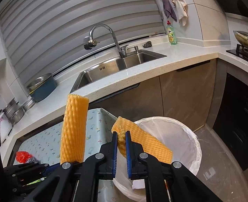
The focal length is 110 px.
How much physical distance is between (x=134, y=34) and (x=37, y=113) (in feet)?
3.369

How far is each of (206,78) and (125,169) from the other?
2.310 ft

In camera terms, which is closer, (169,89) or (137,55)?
(169,89)

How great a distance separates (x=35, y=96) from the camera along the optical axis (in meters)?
0.646

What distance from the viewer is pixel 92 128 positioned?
34.6cm

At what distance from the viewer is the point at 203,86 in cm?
58.1

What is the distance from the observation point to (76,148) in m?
0.099

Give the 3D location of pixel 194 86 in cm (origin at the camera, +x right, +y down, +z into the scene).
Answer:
(42.9, -9.6, 56.0)

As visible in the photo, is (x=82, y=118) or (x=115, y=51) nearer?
(x=82, y=118)

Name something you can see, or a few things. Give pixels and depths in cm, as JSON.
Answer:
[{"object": "white-lined trash bin", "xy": [193, 138], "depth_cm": 22.5}, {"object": "sink", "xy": [114, 66], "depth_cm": 87.2}, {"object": "counter", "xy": [156, 60], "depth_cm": 51.0}]

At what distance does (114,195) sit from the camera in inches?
6.62

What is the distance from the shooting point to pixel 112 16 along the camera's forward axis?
751 mm

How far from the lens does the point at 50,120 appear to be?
44.6cm

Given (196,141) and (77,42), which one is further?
(77,42)

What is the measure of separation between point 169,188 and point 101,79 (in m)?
0.507

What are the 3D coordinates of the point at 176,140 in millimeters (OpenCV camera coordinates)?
(179, 129, 314)

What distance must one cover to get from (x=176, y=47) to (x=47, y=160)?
96.8 centimetres

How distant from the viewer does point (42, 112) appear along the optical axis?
481mm
